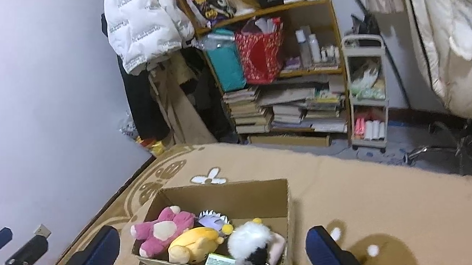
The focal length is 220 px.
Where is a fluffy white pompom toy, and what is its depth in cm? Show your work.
Position in the image: (252, 236)
Endpoints: (229, 253), (266, 225)
Size in the image = sqrt((266 - 229)**2 + (253 - 225)**2) = 46 px
Actual size ~ 6.3 cm
Distance from the camera = focal length * actual size / size in the image = 220 * 6.3 / 46 = 30.1 cm
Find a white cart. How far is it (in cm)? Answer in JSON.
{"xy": [350, 42], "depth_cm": 68.7}
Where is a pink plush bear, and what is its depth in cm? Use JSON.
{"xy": [158, 232], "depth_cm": 34.5}
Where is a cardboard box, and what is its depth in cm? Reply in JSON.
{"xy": [242, 201], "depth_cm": 38.1}
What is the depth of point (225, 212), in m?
0.419
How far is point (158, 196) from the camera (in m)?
0.409
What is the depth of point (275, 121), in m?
1.181
